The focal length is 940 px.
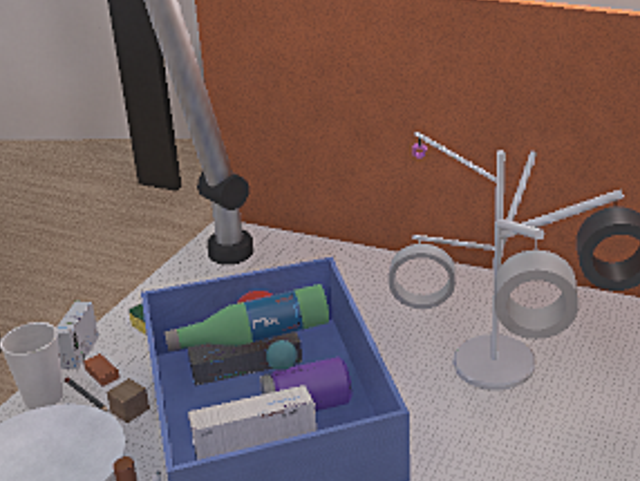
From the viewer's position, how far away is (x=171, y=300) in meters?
1.511

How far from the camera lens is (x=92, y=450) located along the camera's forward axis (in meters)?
1.376

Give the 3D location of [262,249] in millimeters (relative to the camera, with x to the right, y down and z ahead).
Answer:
(-106, 16, 1818)

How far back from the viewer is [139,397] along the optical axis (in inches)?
56.09

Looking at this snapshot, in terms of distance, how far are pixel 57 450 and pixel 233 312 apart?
30.0 cm

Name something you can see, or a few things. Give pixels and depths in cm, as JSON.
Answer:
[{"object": "jar", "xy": [316, 381], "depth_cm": 136.9}, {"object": "box", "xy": [77, 334], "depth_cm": 153.2}]

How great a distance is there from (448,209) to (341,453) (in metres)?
0.631

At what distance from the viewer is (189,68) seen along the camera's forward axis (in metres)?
1.564

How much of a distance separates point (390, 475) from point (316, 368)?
0.661 feet

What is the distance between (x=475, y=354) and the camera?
1.472 meters

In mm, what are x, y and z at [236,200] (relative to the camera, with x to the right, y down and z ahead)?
(-148, -73, 1722)

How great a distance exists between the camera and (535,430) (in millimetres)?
1336

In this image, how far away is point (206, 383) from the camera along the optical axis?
4.867 feet

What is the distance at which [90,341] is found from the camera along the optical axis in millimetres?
1581

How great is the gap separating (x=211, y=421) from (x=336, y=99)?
0.684 metres
